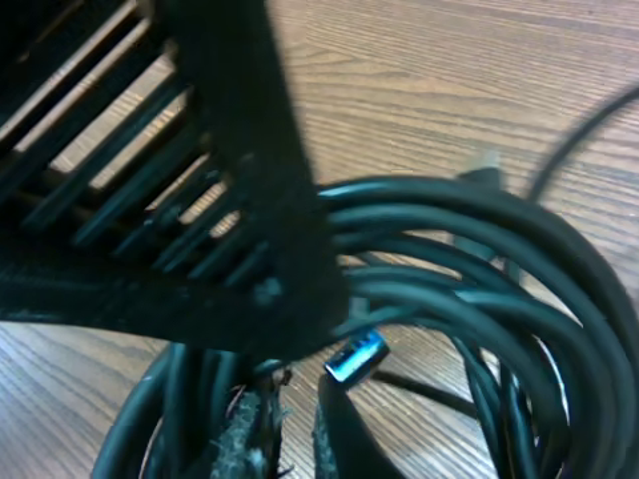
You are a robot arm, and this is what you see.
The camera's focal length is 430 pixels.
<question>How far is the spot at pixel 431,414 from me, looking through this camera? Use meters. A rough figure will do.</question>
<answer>~0.22 meters.</answer>
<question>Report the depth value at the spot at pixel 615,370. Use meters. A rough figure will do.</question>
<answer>~0.10 meters.</answer>
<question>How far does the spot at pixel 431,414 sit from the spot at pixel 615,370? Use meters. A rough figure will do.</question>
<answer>~0.13 meters.</answer>
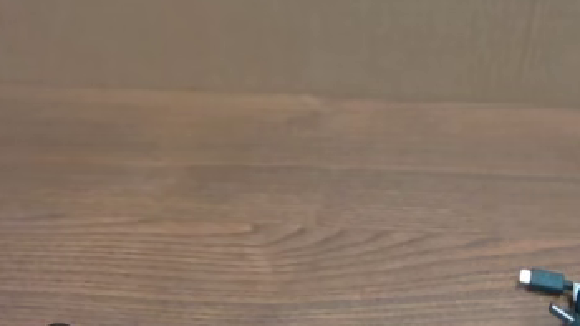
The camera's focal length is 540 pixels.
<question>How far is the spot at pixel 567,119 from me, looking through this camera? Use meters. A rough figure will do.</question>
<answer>~0.55 meters.</answer>
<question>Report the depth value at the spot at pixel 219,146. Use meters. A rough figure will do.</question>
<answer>~0.52 meters.</answer>
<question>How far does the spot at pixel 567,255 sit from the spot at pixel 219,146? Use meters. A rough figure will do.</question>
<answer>~0.32 meters.</answer>
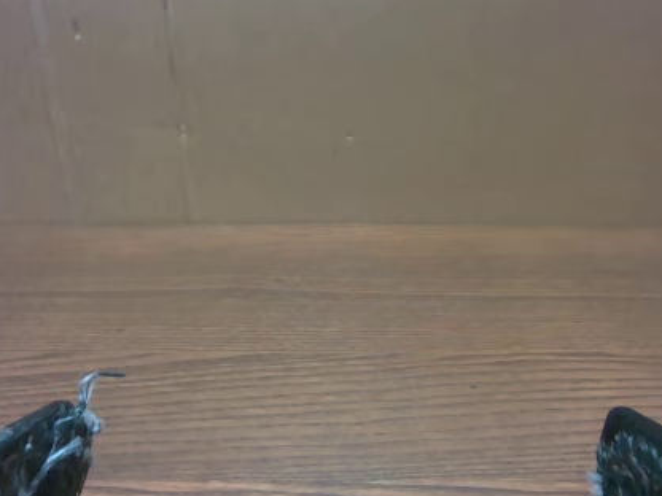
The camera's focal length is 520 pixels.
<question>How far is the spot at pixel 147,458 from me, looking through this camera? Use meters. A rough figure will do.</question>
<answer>~0.32 meters.</answer>
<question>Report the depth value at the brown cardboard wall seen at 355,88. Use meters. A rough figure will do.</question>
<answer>~0.57 meters.</answer>
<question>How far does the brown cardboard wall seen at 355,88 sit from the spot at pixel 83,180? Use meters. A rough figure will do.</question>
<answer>~0.34 meters.</answer>
